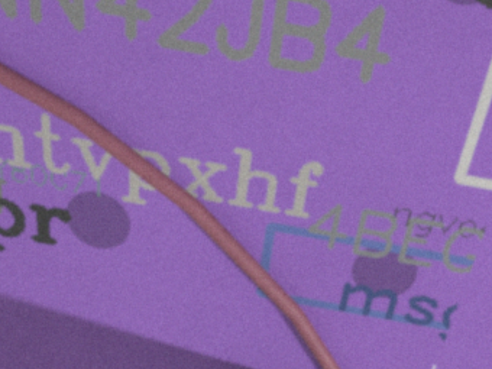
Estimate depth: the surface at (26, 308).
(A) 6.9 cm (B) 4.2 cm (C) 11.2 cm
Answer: C
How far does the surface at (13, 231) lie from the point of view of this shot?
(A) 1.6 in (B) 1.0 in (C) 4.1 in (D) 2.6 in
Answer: C
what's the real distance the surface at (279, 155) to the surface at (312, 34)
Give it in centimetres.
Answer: 2.0 cm
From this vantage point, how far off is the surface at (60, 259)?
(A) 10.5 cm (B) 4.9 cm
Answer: A
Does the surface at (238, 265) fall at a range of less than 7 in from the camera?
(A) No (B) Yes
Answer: B
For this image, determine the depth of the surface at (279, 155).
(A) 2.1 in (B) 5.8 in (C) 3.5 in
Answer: C
